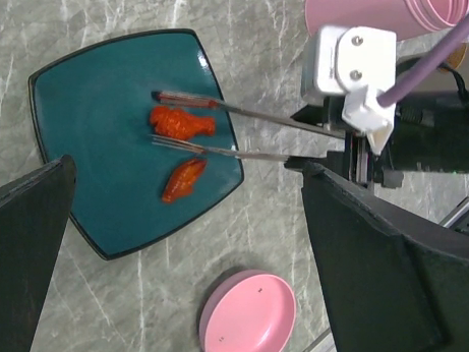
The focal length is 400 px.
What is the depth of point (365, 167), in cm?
25.1
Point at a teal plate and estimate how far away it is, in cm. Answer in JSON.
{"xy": [93, 102], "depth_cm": 34.5}
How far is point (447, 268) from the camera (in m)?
0.06
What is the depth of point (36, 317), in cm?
11.8
